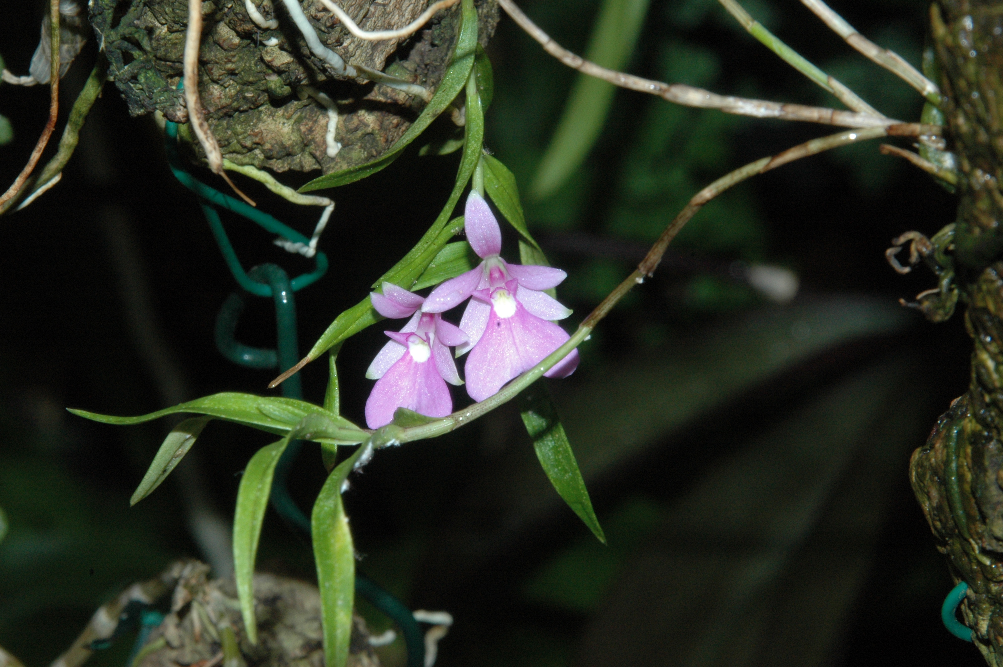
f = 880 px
How broad is the pink orchid flower at pixel 502,310?

0.024 m

What is the maximum extent of the green leaf at pixel 430,237?

0.063 m

Can you tell how far the narrow lance-shaped leaf at pixel 245,414 is from the camera?

0.137 m

quick check: the green leaf at pixel 430,237 or the green plastic-coated wire at pixel 277,358 closer to cam?

the green leaf

Depth estimate for the white aerial root at pixel 289,197, please.

0.156 m

